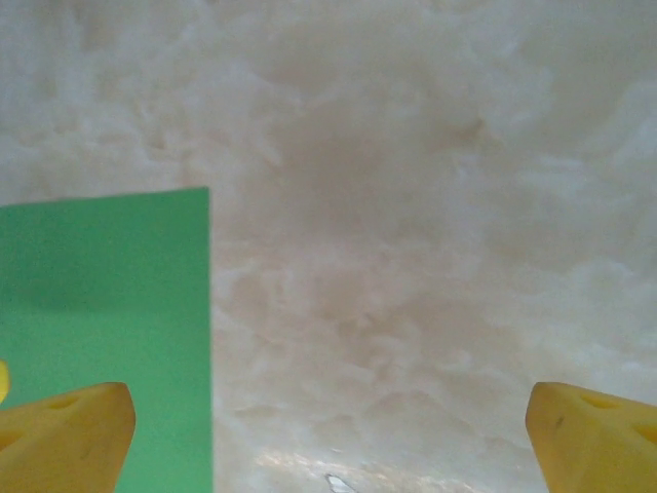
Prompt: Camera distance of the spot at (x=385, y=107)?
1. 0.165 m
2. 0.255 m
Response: 1

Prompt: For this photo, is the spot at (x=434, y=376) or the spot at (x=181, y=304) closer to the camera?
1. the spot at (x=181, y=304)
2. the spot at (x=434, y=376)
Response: 2

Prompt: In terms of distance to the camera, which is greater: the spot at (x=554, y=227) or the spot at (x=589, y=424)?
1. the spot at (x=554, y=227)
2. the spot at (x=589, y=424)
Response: 1

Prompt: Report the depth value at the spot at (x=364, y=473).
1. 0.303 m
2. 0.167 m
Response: 2

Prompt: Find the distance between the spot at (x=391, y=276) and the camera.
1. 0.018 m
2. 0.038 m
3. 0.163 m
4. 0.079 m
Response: 3

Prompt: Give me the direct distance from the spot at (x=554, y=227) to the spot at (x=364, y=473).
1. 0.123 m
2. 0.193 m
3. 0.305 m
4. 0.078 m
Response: 1

